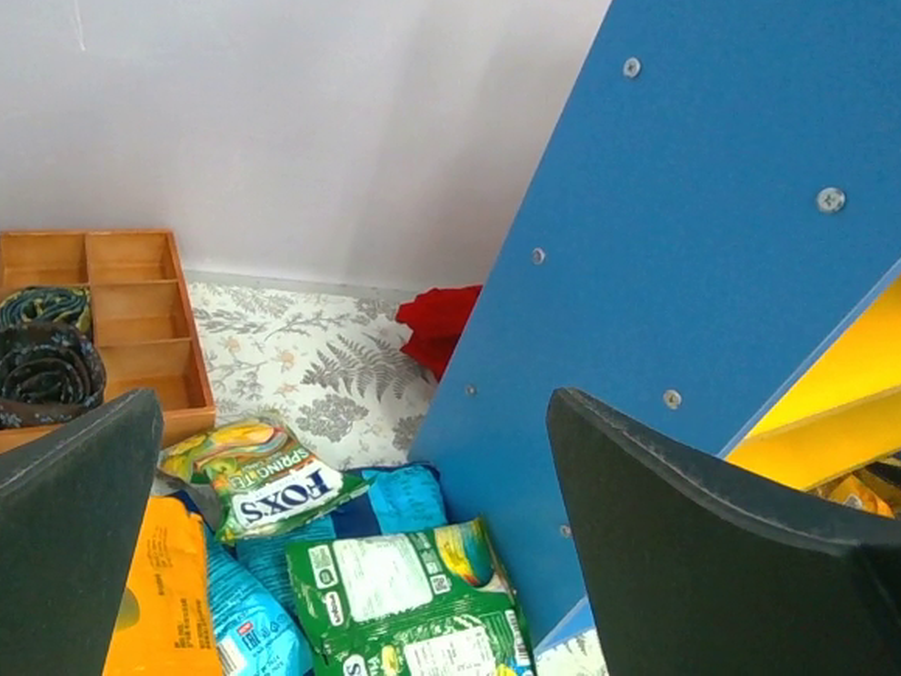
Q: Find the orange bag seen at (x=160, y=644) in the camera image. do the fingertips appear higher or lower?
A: Higher
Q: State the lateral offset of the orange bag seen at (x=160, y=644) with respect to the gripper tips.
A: Left 11.2 cm
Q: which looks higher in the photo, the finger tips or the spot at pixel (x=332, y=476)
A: The finger tips
